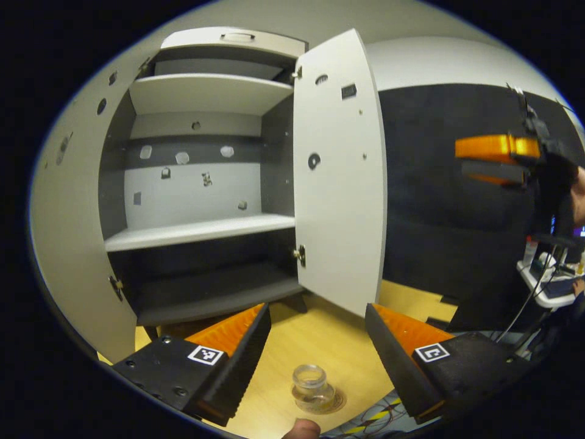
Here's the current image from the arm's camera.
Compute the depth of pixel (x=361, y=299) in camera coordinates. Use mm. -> 330 millimeters.
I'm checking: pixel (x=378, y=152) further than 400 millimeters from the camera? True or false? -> False.
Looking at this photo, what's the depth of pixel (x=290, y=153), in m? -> 0.506 meters.
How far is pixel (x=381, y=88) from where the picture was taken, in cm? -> 110.6 centimeters.
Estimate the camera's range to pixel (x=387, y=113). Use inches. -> 43.1 inches.
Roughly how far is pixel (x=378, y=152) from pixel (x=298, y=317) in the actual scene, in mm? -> 533 millimeters.
